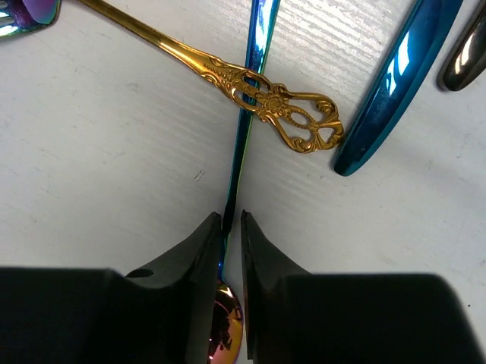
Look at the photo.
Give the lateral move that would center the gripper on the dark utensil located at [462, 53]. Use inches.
Right 3.4 inches.
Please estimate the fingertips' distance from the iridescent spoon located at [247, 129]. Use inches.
1.9 inches.
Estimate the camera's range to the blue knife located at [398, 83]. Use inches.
4.4 inches.
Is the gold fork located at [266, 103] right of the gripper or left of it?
Right.
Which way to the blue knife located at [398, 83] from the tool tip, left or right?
Right.
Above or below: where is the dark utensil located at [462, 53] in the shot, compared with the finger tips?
Above.
